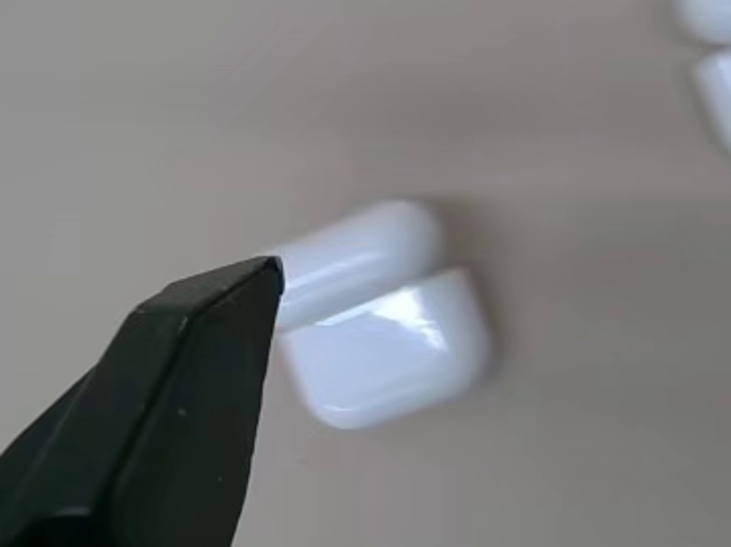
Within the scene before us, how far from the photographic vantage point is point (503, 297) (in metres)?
0.180

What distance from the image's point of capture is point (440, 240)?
7.21 inches

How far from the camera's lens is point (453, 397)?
181mm

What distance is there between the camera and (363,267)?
0.584 feet

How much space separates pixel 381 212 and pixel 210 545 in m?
0.111

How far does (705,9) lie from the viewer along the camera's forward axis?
0.149 metres

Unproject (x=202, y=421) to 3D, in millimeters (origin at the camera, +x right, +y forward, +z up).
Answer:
(-15, 77, -14)

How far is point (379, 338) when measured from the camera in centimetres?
18.2

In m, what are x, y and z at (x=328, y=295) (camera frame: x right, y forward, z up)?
(-0.008, 0.181, -0.005)

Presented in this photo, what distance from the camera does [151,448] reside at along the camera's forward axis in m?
0.068

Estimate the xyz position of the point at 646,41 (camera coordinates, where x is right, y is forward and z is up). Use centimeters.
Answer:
(6.2, 17.0, 5.2)

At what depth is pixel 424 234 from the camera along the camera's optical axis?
7.10 inches

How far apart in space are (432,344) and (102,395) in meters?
0.115

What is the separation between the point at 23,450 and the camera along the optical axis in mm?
68
